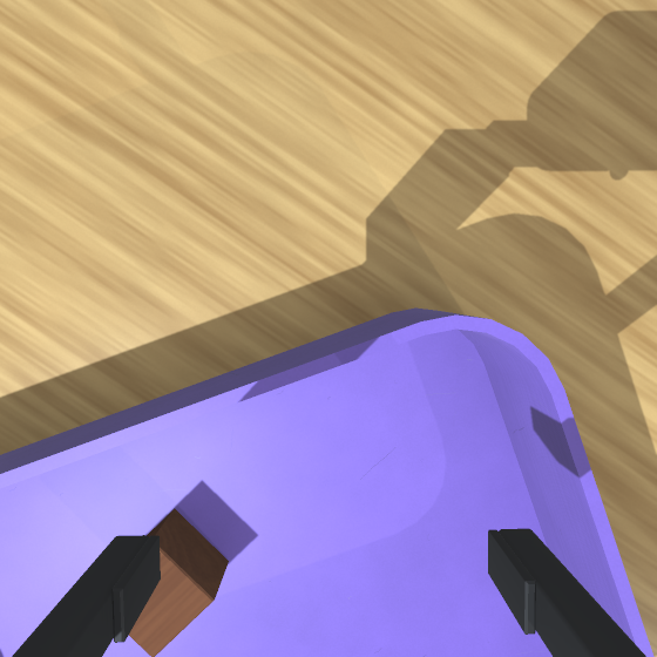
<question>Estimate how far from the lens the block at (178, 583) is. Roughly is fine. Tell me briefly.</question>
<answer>Roughly 0.19 m.</answer>
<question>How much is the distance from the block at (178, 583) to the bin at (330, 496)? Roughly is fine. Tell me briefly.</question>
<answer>Somewhere around 0.07 m.</answer>
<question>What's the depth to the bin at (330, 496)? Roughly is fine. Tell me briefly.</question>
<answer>0.22 m, roughly.</answer>
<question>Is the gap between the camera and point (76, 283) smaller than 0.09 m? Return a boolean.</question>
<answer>false</answer>
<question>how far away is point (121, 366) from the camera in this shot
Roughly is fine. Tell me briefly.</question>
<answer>The camera is 0.22 m from point (121, 366).</answer>
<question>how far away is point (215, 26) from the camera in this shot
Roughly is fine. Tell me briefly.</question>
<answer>0.20 m or so.</answer>
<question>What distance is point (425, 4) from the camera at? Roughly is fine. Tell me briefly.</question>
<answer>It's about 0.20 m away.</answer>
